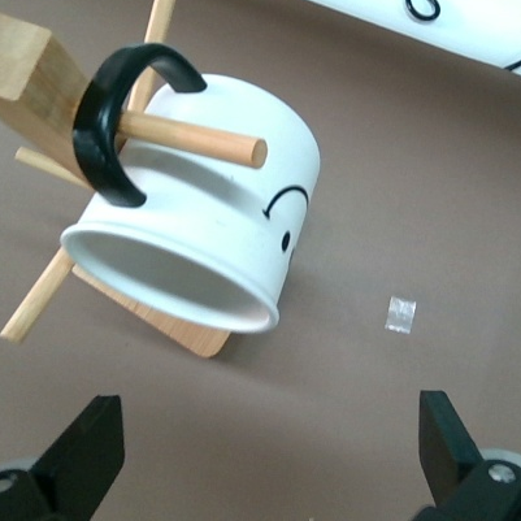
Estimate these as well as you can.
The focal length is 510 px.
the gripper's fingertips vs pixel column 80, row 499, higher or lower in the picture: higher
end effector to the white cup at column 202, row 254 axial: 1.6 cm
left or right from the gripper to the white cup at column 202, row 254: left
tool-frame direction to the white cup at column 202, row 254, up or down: up
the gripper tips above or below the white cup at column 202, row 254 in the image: below
